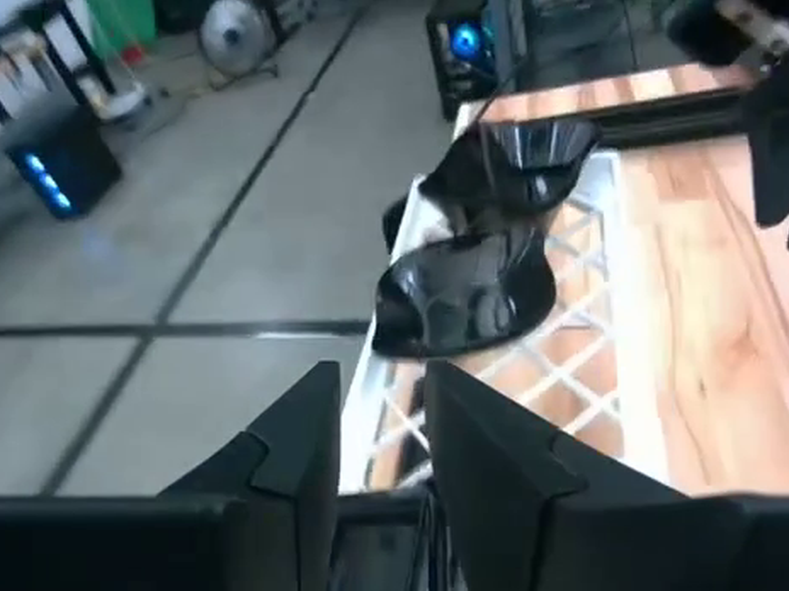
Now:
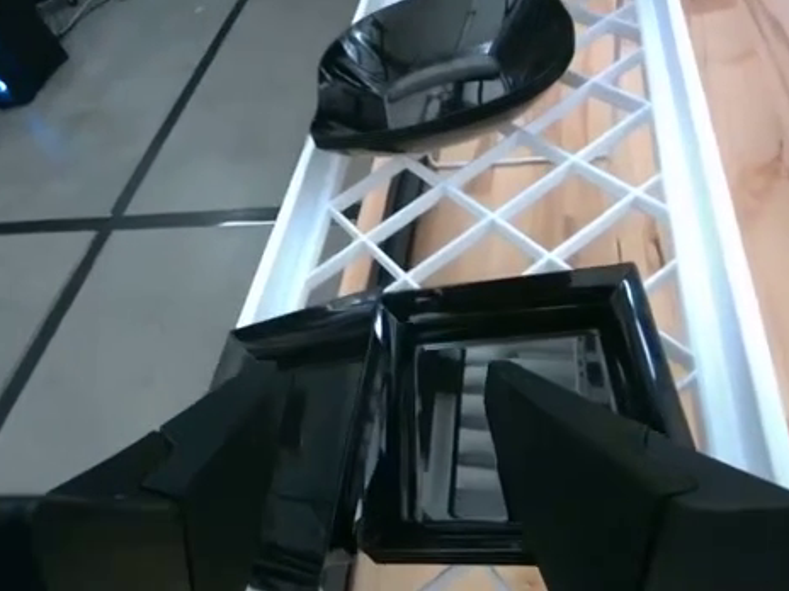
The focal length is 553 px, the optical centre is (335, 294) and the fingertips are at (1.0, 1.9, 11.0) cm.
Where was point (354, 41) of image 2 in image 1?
[408, 283]
